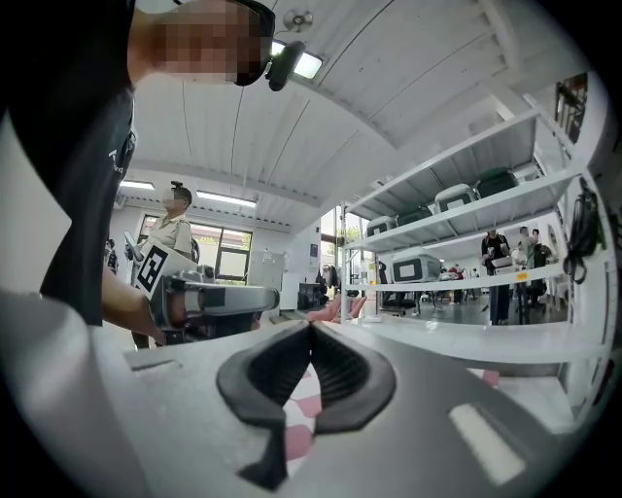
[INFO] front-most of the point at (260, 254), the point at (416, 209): The point at (416, 209)
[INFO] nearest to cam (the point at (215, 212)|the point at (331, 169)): The point at (331, 169)
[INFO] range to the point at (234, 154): 2.09 metres
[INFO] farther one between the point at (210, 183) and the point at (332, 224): The point at (332, 224)
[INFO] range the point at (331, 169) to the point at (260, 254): 3.20 metres
